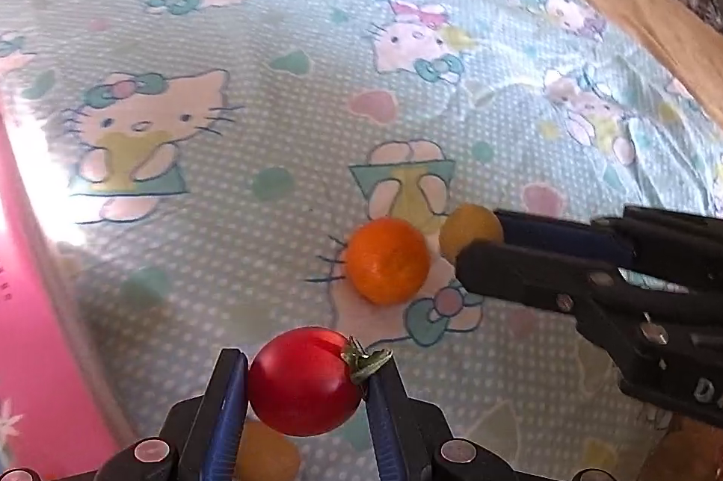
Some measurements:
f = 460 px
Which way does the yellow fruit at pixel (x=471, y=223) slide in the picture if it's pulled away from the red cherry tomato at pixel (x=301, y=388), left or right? right
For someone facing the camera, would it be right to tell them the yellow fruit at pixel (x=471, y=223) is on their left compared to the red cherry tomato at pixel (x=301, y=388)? yes
